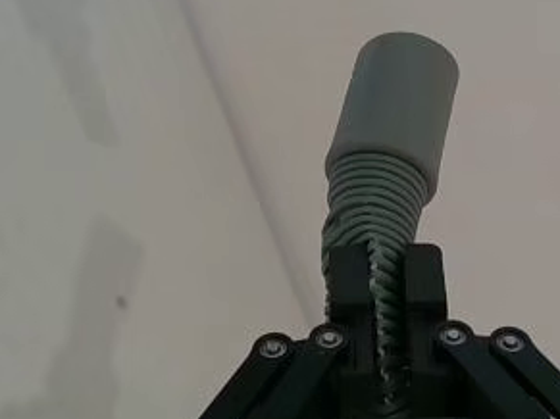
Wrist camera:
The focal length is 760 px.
Q1. Tell me if the cuff near (391, 104) is beyond 10 cm from the camera. (Y/N)
A1. Y

Q2. What's the camera's distance to point (108, 346)? (Unit: centimetres) Round it.
A2. 31

Q3. Report the depth value at point (97, 120). (Unit: centimetres) Round it.
A3. 37

